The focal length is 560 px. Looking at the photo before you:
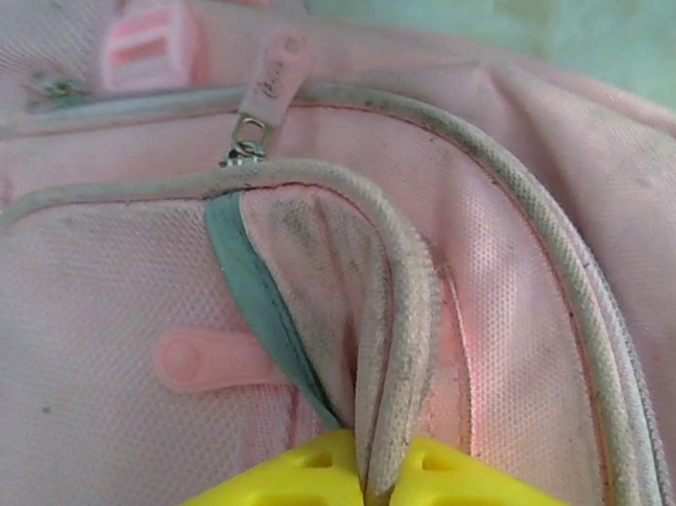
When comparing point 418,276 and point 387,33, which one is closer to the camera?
point 418,276

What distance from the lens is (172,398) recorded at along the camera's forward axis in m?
0.115

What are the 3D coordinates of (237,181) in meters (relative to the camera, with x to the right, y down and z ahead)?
(-0.020, -0.014, 0.112)

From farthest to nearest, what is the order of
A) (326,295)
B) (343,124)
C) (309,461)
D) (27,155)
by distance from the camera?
(27,155)
(343,124)
(326,295)
(309,461)

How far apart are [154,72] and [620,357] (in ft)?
0.468

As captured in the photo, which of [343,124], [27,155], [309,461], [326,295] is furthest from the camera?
[27,155]

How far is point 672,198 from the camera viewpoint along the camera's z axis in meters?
0.109

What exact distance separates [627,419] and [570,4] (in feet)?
0.468

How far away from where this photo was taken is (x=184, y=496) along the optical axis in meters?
0.111

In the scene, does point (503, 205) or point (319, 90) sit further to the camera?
point (319, 90)

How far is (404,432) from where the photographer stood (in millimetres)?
78

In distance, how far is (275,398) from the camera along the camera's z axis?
108 millimetres

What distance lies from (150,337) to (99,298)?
0.055ft

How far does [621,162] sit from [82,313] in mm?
121

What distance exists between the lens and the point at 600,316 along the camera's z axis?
9.6 cm

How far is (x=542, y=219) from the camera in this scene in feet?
0.333

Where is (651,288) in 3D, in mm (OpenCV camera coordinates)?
(61, 7, 104)

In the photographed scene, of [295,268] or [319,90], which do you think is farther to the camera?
[319,90]

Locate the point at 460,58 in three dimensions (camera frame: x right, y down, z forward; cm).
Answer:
(2.9, -4.6, 13.1)

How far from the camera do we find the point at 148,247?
12.1cm

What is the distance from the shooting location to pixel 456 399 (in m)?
0.096

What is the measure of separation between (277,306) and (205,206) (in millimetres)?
26

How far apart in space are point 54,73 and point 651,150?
17.1 cm
